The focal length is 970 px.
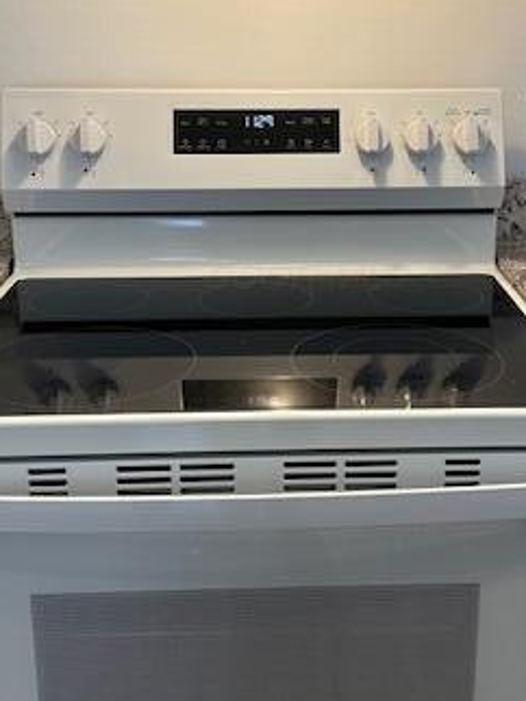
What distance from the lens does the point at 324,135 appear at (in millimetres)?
1350

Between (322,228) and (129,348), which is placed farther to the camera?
(322,228)

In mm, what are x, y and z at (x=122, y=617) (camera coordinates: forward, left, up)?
(1038, 145, -276)

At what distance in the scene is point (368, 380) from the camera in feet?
3.51

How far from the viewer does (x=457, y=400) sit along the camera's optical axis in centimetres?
101

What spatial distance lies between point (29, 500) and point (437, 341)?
0.52 metres

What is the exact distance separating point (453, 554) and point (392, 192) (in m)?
0.56

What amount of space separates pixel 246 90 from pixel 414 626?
0.76 metres

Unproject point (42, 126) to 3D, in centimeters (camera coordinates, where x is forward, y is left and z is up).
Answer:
(132, 30, 31)

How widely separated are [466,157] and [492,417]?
514mm

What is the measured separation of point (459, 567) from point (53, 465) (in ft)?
1.41

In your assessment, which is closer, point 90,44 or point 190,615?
point 190,615

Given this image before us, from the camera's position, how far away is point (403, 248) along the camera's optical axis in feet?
4.60

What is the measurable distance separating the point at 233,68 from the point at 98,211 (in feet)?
1.04

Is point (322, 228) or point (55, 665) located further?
point (322, 228)

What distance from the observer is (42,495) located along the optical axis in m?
0.98

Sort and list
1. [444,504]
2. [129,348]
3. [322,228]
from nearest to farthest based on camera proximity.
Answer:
1. [444,504]
2. [129,348]
3. [322,228]

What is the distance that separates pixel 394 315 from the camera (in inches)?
50.0

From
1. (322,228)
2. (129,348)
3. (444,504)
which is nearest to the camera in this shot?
(444,504)

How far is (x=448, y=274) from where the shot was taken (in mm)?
1403

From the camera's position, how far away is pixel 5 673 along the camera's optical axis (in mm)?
1056

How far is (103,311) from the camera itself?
130 cm

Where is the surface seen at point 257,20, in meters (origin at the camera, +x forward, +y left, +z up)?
(1.44, 0.01, 0.50)
